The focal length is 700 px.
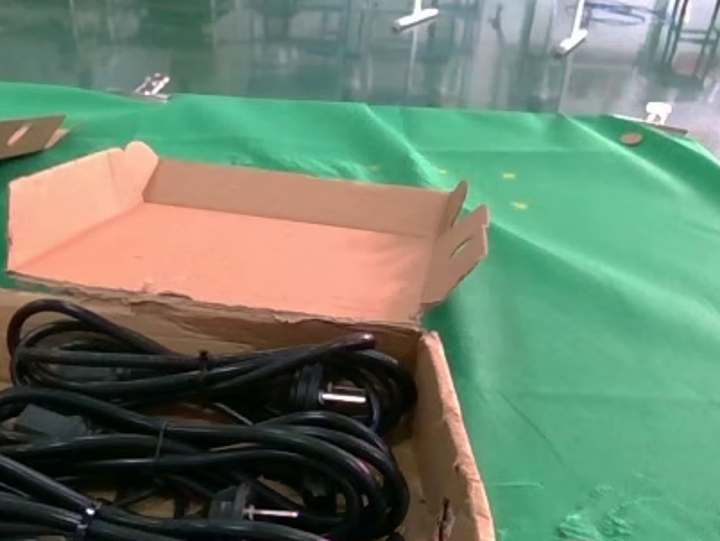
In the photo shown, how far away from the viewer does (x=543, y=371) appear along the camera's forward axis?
39.3cm

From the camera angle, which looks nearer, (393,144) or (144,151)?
(144,151)

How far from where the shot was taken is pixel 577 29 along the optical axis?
3233mm

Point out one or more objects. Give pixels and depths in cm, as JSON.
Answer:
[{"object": "cardboard walls", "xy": [459, 538], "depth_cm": 25.8}]

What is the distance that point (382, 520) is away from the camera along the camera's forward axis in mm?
283

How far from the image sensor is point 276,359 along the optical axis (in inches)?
12.55

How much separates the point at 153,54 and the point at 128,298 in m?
2.882

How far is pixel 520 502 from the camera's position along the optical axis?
31.7 centimetres

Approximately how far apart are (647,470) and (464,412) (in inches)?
3.41

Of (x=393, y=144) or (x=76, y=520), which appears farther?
(x=393, y=144)

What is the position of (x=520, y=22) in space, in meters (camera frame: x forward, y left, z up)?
(3.524, -0.781, 1.219)

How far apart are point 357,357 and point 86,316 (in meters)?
0.136

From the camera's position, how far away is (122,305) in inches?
14.03

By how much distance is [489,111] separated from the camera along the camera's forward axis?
0.720 metres

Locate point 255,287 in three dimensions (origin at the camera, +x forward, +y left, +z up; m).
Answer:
(0.417, 0.063, -0.010)

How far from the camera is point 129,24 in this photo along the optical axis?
10.835 feet

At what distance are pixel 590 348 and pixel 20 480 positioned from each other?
1.005ft

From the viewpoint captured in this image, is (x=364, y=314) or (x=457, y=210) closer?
(x=364, y=314)
